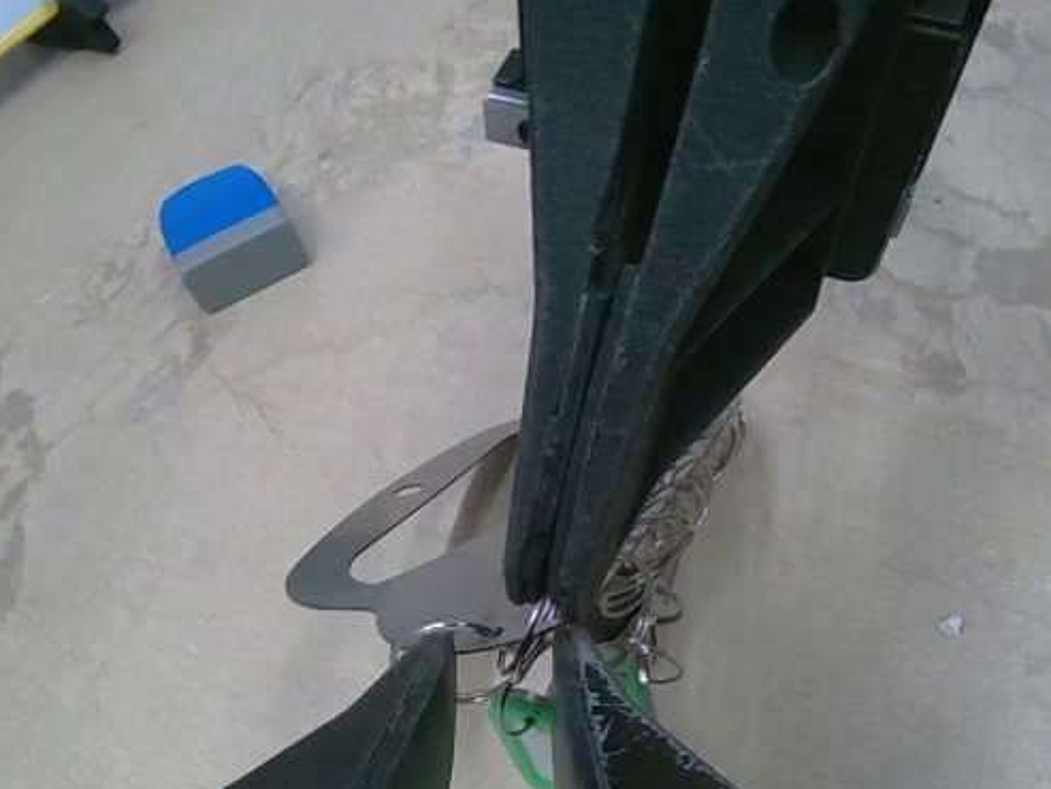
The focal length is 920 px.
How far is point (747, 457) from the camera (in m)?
0.260
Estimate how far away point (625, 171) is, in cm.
11.5
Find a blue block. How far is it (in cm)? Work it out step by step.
Location: (229, 233)
Edge pixels: (175, 262), (280, 209)
Apparent size = √((280 - 175)² + (262 - 209)²) = 118 px
Actual size ≈ 4.1 cm
Distance = focal length × actual size / apparent size = 920 × 4.1 / 118 = 32.0 cm
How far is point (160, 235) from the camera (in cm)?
36.1
